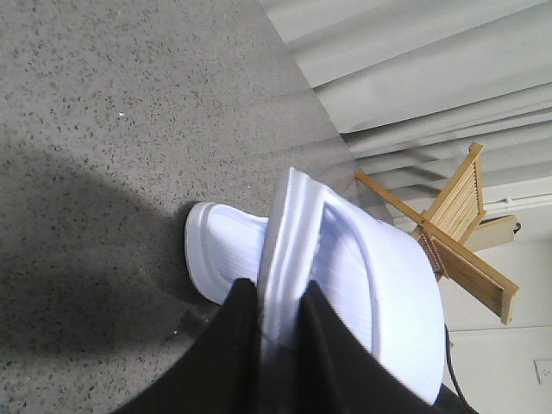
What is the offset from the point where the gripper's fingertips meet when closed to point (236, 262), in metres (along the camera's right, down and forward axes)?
(-0.031, 0.025, 0.223)

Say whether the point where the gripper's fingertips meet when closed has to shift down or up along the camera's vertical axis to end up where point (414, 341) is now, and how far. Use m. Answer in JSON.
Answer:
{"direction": "down", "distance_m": 0.018}

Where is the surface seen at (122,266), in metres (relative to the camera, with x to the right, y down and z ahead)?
(-0.101, 0.050, 0.279)

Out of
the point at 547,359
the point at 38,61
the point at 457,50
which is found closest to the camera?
the point at 38,61

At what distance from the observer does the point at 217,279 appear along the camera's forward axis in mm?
326

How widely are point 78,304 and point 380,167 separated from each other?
3.175 ft

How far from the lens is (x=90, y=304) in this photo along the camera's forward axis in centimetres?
25.1

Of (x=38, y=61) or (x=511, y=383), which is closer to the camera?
(x=38, y=61)

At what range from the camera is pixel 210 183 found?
1.308 feet

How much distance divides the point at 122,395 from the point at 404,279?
200mm

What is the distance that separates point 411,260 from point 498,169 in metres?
1.095

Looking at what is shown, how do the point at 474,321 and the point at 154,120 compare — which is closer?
the point at 154,120

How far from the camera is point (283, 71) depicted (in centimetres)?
65.2

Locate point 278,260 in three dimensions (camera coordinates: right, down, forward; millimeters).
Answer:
(0, 17, 105)

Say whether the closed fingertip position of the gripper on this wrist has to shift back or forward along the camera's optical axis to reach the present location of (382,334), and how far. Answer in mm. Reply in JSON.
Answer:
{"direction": "forward", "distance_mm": 20}

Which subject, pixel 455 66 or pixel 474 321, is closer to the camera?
pixel 455 66

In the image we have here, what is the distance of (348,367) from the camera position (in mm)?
74

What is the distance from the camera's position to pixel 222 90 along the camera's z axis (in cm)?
45.9

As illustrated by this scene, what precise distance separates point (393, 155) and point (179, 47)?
0.785 metres

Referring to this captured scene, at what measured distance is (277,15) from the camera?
2.100 ft

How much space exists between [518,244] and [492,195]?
1.969ft

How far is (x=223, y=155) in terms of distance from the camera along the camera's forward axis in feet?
1.422

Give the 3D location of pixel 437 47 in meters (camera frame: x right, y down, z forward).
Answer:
(0.269, -0.238, 0.714)

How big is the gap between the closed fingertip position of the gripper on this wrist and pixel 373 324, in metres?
0.040

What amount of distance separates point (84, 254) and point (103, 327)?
4.5 cm

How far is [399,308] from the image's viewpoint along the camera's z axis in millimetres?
144

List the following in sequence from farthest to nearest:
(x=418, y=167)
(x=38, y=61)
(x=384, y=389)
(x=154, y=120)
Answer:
(x=418, y=167) > (x=154, y=120) > (x=38, y=61) > (x=384, y=389)
